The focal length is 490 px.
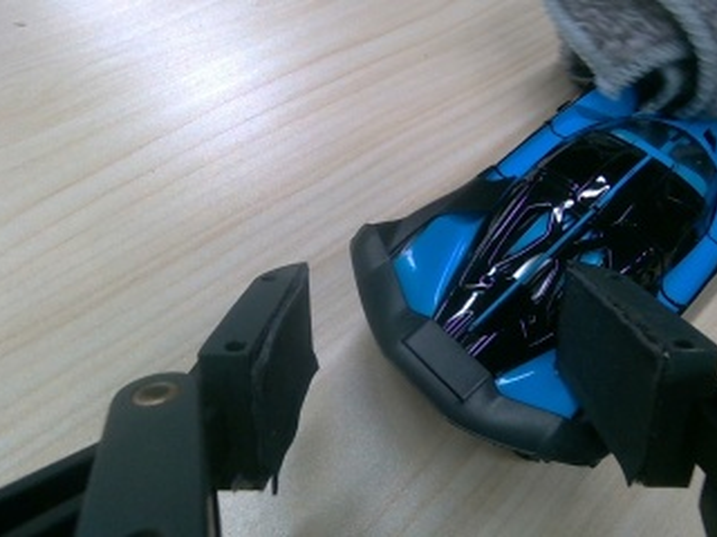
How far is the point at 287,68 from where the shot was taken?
19.9cm

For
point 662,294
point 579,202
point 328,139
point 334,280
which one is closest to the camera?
point 662,294

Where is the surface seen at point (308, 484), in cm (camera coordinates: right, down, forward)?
(-1.2, 5.2, 11.7)

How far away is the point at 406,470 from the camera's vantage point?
0.387 feet

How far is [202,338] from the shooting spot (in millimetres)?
137

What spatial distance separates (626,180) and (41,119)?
19.8 centimetres

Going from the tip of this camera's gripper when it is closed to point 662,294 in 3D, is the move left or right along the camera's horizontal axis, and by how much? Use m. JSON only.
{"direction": "right", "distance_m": 0.050}

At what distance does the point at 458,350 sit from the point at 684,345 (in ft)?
0.166

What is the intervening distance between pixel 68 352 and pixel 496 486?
0.385ft

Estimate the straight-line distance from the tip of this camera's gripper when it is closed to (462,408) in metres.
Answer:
0.025

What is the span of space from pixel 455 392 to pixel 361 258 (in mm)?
38

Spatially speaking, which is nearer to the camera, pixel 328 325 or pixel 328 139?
pixel 328 325

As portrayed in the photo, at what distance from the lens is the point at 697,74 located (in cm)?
13.9

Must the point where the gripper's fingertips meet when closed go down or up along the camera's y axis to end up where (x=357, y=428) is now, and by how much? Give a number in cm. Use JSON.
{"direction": "down", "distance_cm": 3.3}

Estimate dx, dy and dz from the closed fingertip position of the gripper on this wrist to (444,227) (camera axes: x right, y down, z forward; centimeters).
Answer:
(0.5, -1.8, 1.2)

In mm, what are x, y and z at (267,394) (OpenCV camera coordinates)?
(-14, 20, 76)

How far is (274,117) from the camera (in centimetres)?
18.4

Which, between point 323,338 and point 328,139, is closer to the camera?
point 323,338

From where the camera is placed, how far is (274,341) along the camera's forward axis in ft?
0.259

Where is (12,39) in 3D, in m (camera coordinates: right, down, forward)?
(-0.142, -0.095, 0.209)

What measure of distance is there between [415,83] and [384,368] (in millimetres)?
119

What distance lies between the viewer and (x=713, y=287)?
0.469 feet

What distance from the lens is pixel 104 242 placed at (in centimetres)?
15.5

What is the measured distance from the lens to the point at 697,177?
131mm

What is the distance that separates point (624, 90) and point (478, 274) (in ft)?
0.280

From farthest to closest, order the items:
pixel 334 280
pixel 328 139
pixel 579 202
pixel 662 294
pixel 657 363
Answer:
pixel 328 139
pixel 334 280
pixel 579 202
pixel 662 294
pixel 657 363

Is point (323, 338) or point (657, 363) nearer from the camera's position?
point (657, 363)
